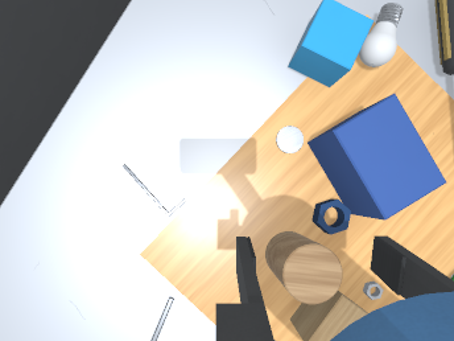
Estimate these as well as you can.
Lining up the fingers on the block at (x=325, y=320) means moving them 2.8cm to the right and 7.1cm down.
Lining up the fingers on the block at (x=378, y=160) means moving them 6.0cm to the right and 4.2cm up.
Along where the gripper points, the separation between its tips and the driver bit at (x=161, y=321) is 7.6cm.
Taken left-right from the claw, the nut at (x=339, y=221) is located 5.4cm to the right.
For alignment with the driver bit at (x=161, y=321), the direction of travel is left.
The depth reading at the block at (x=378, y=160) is 20.8cm.
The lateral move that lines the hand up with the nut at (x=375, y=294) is 8.7cm to the right.
